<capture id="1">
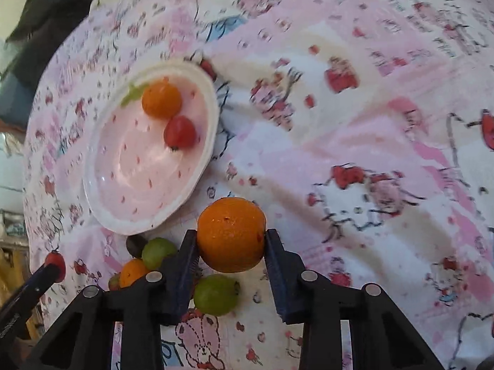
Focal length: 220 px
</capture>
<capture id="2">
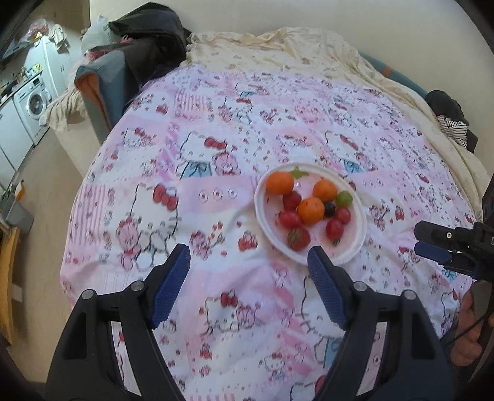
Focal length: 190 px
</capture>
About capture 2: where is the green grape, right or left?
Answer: right
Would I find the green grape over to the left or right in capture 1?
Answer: left
